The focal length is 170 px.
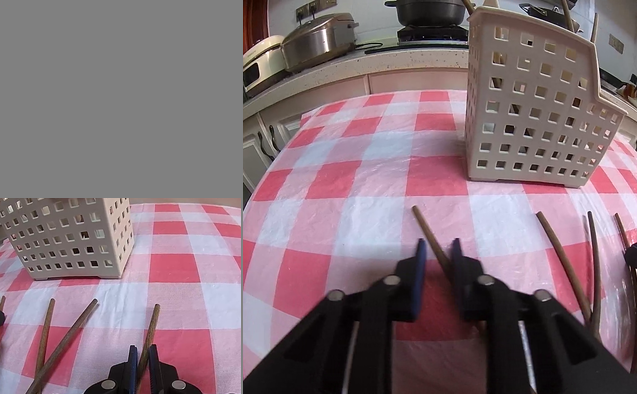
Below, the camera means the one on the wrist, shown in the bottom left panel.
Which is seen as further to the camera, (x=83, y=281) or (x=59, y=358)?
(x=83, y=281)

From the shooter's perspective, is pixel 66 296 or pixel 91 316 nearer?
pixel 91 316

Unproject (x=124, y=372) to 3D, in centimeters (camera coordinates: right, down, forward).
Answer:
(0.2, 4.1, 8.7)

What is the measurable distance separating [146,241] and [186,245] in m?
0.060

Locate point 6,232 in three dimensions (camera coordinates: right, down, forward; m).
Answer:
(-0.146, -0.082, 0.176)

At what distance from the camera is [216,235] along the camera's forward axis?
0.236 meters

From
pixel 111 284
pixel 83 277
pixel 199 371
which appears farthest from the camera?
pixel 83 277

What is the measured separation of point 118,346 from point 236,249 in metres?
0.209

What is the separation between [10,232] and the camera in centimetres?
17.6

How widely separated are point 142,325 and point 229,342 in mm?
77

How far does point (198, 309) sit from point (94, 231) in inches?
4.75

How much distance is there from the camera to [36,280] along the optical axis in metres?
0.238

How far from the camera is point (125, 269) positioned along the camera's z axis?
209 mm

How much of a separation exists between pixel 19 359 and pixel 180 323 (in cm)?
16.1

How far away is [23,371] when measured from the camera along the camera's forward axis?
0.452 feet

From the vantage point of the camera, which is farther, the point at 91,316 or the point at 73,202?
the point at 91,316

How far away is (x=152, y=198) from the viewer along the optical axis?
1.243 ft

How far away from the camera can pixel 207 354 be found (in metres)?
0.117

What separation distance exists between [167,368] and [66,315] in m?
0.121

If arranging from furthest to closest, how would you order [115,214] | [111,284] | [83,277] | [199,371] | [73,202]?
[83,277] > [111,284] > [115,214] > [73,202] > [199,371]

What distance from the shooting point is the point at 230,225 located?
260 mm

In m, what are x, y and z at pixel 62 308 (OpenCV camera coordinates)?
(-0.064, 0.013, 0.183)

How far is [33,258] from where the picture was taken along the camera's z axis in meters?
0.204
